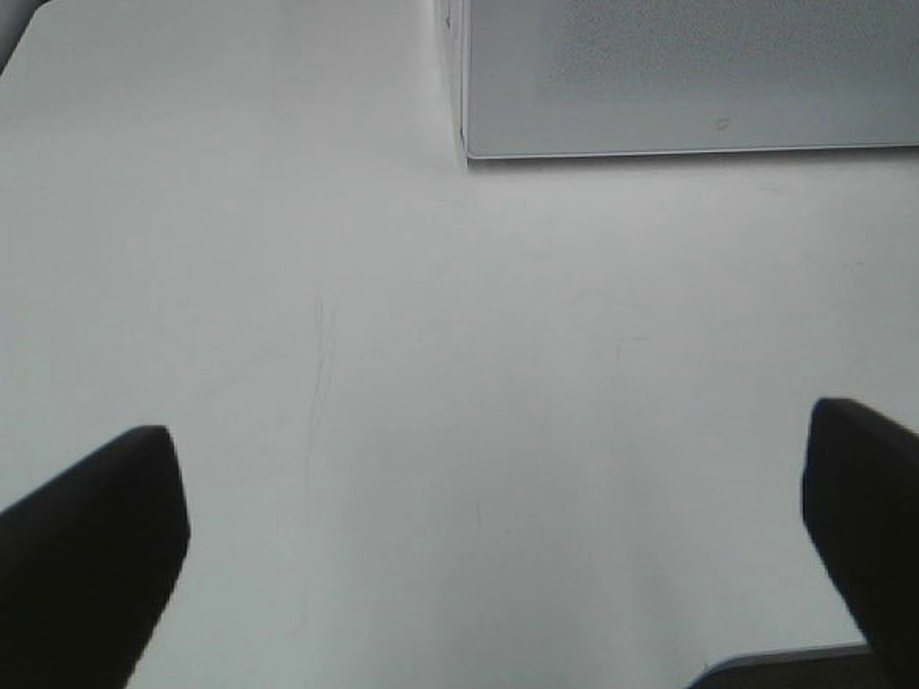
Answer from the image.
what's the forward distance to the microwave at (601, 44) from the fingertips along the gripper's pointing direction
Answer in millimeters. approximately 396 millimeters
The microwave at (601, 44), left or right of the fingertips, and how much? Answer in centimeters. right 6.9 centimeters
